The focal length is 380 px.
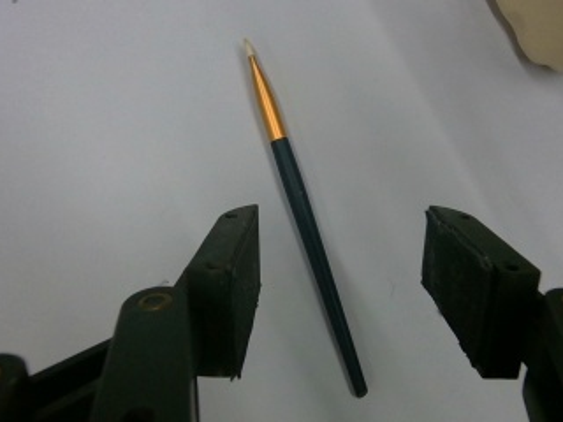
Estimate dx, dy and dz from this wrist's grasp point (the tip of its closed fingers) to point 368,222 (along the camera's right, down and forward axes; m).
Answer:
(0.019, -0.002, 0.045)

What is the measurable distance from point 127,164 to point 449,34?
0.15 metres

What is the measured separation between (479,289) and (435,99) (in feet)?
0.37

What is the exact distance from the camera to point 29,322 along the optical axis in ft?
0.49

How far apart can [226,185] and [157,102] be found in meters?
0.04

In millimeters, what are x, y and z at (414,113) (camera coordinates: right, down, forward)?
(57, -42, 160)

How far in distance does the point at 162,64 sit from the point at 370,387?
155 mm

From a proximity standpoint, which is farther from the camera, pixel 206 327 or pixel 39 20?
pixel 39 20

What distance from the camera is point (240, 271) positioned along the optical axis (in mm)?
79

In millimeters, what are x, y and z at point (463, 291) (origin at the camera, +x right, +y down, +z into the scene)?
(39, 17, 79)

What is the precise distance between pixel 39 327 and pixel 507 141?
204mm

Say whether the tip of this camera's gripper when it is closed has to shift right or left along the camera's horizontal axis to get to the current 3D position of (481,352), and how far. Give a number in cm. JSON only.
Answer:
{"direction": "right", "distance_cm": 2.2}

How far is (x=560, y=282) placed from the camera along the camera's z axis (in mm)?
159

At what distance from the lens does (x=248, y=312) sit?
3.44 inches

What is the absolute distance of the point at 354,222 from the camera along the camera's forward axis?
0.512 ft

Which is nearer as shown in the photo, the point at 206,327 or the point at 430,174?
the point at 206,327

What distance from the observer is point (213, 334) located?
0.07 meters

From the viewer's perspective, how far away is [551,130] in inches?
6.43

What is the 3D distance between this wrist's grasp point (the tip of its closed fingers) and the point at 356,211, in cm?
4.8

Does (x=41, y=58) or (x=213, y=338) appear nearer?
(x=213, y=338)

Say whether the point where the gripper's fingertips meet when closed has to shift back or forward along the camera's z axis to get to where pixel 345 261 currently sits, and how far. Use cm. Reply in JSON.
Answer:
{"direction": "forward", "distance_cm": 4.3}

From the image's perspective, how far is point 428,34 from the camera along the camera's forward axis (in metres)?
0.16

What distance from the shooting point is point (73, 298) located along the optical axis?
0.15 metres

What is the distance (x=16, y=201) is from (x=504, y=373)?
6.57 inches

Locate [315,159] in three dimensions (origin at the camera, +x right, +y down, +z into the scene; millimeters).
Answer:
(14, -21, 157)
